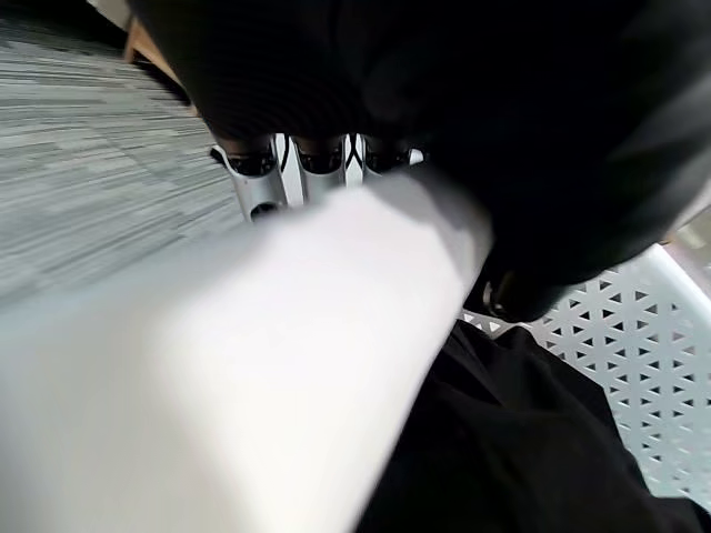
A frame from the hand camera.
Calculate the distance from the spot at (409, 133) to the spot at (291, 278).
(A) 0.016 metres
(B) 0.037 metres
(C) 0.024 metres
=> B
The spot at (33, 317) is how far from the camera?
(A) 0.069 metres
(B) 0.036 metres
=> A
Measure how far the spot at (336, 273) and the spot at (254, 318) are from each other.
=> 0.020 metres
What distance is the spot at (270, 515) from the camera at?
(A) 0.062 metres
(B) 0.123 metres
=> A
